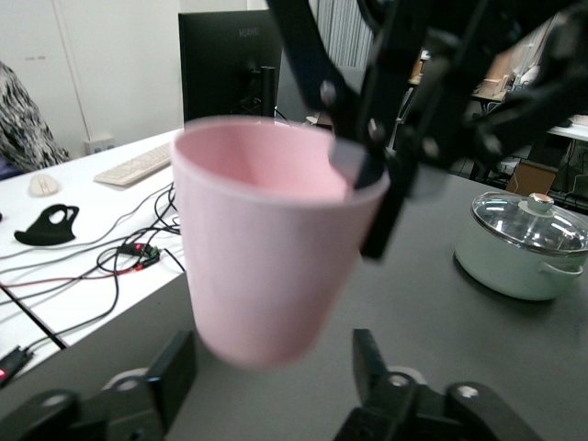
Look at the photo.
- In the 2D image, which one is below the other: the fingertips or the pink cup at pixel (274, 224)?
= the fingertips
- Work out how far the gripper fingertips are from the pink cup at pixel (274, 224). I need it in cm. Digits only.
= 7.8
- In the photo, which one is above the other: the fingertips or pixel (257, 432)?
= the fingertips
